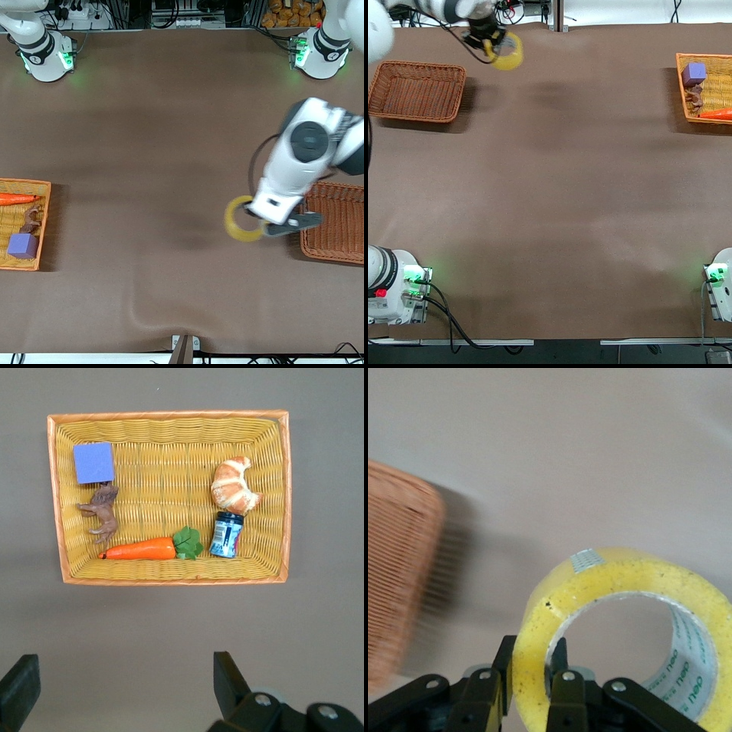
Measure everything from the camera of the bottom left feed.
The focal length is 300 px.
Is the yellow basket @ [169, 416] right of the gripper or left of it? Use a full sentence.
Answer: In the photo, the yellow basket @ [169, 416] is found to the right of the gripper.
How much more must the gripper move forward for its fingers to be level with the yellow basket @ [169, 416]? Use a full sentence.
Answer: Only counting the approach direction, the yellow basket @ [169, 416] is forward of the fingertip plane by 33.3 centimetres.
